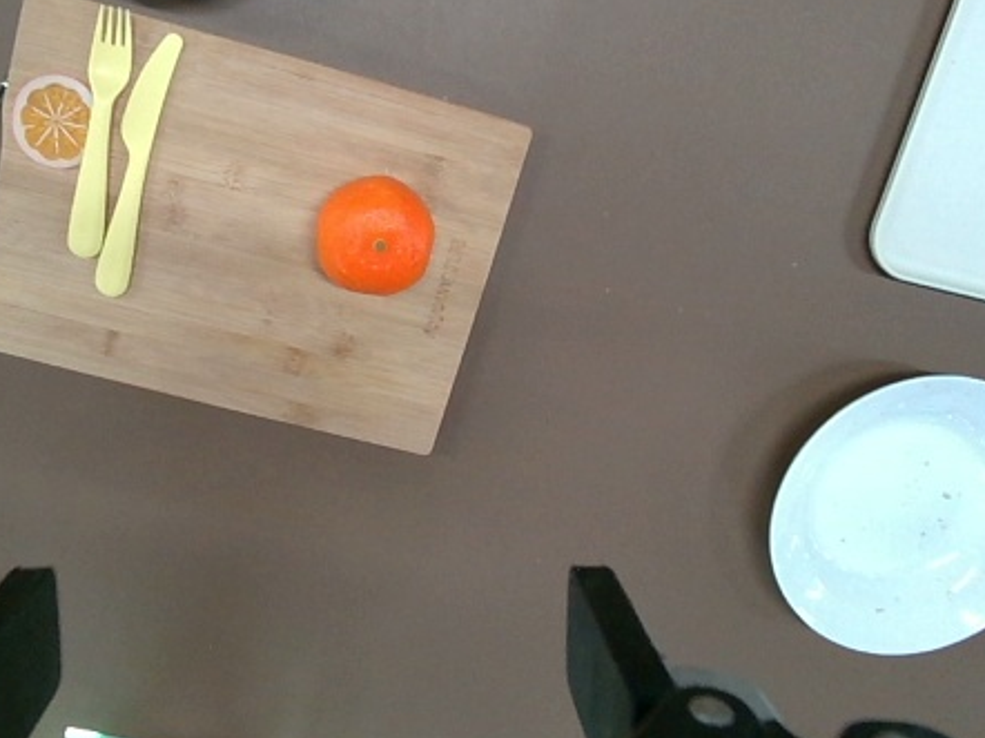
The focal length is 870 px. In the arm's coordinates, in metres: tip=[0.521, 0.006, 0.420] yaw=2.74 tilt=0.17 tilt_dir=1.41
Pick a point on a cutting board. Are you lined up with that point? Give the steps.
Cutting board: at (232, 322)
Where the gripper would land: (327, 208)
Gap right in the image ≈ -0.067 m
Gap up in the image ≈ -0.084 m
Image right, in the arm's axes = (cos(yaw), sin(yaw)) = (cos(2.74), sin(2.74)) = (-0.920, 0.391)
Image up, in the arm's axes = (-sin(yaw), cos(yaw)) = (-0.391, -0.920)
Move = gap right × image right + gap up × image up = -0.067 × (-0.920, 0.391) + (-0.084) × (-0.391, -0.920) = (0.094, 0.051) m
Target = tip + move = (0.521, 0.006) + (0.094, 0.051) = (0.615, 0.057) m
Length of the move = √(0.094² + 0.051²) = 0.107 m
Lined up (within 0.02 m)? 0.107 ≥ 0.02, so no
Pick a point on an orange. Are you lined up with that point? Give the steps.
Orange: at (375, 221)
Where the gripper would land: (327, 208)
Gap right in the image ≈ 0.028 m
Gap up in the image ≈ -0.004 m
Image right, in the arm's axes = (cos(yaw), sin(yaw)) = (cos(2.74), sin(2.74)) = (-0.920, 0.391)
Image up, in the arm's axes = (-sin(yaw), cos(yaw)) = (-0.391, -0.920)
Move = gap right × image right + gap up × image up = 0.028 × (-0.920, 0.391) + (-0.004) × (-0.391, -0.920) = (-0.024, 0.015) m
Target = tip + move = (0.521, 0.006) + (-0.024, 0.015) = (0.497, 0.021) m
Length of the move = √((-0.024)² + 0.015²) = 0.028 m
Lined up (within 0.02 m)? 0.028 ≥ 0.02, so no
